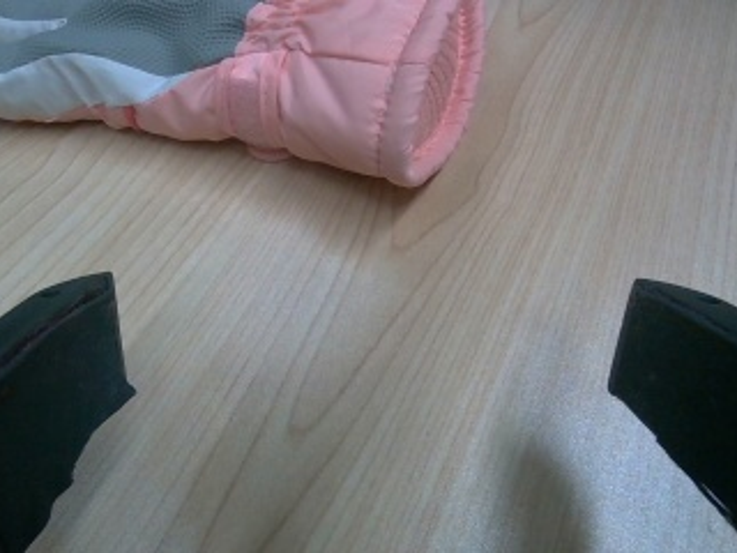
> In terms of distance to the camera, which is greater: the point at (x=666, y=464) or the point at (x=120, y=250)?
The point at (x=120, y=250) lies farther out.
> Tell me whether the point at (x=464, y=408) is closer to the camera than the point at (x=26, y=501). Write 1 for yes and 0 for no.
0
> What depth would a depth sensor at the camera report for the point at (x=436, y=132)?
155 mm.
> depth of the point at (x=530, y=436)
115 mm.
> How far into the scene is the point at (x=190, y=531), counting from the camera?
102 mm.
